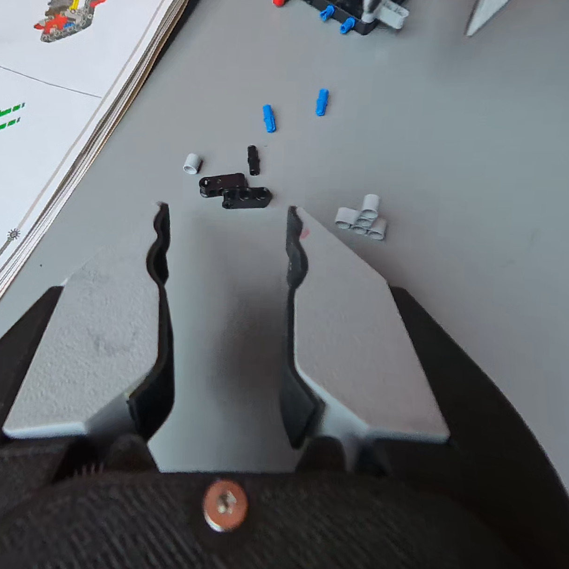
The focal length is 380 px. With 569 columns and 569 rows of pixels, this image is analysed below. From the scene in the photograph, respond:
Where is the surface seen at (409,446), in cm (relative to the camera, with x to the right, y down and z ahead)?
(1.9, 2.5, 6.8)

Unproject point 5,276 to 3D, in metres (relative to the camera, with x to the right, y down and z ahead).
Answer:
(-0.129, -0.004, 0.156)

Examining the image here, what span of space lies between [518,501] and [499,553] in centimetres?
1.0

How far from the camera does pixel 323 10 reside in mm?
229

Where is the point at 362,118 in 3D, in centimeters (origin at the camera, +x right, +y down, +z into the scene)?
(4.1, -9.4, 20.8)

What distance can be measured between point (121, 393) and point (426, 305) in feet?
0.473

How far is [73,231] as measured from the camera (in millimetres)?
168

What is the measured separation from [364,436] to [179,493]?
31 millimetres

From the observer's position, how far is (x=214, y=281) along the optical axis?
17.0 cm

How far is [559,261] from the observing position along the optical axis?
7.60 inches

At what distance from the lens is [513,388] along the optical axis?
6.78 inches

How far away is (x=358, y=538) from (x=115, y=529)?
1.20 inches

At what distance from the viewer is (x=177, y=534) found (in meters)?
0.050

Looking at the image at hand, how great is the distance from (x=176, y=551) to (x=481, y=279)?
0.174m

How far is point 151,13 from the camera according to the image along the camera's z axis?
0.654 feet

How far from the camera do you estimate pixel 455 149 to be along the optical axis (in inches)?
8.17

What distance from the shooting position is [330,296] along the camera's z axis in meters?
0.093

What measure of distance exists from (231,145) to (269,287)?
81 mm
